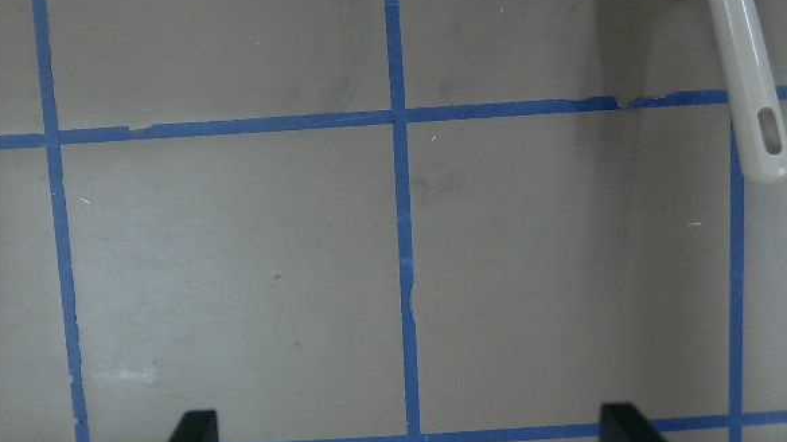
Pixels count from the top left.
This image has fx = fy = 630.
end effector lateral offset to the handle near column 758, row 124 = right 21.4 cm
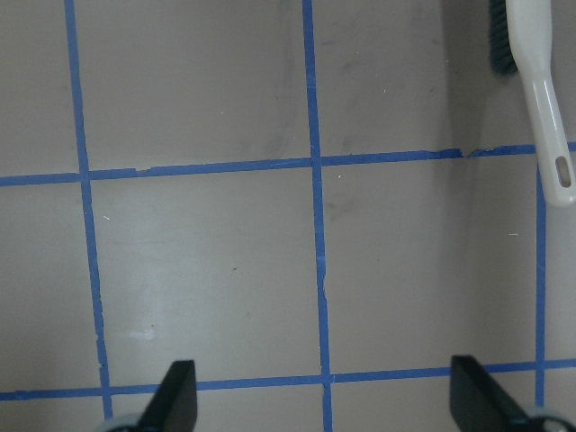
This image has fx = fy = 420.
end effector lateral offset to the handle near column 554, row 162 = right 21.3 cm
